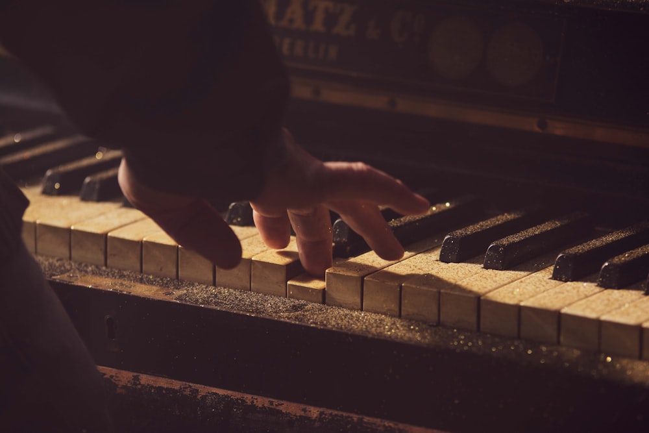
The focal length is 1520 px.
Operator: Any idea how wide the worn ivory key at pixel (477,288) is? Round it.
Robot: Approx. 3 cm
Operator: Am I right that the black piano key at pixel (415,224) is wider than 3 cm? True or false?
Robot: False
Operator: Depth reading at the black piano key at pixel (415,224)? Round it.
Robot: Approx. 85 cm
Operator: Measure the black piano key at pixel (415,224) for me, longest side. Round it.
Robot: Approx. 9 cm
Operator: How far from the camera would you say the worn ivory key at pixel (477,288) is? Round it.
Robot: Approx. 76 cm
